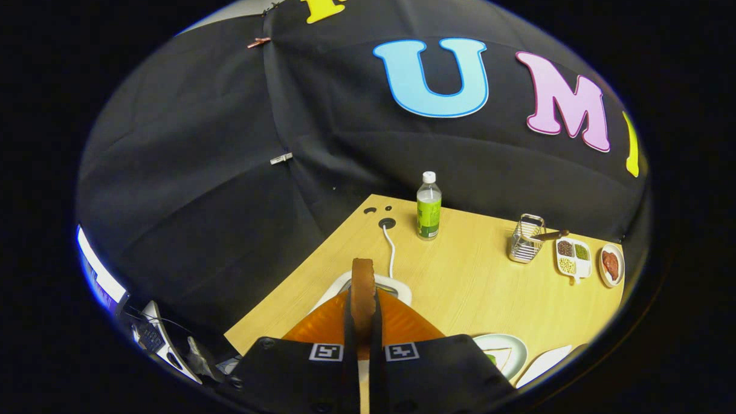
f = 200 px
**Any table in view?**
Yes

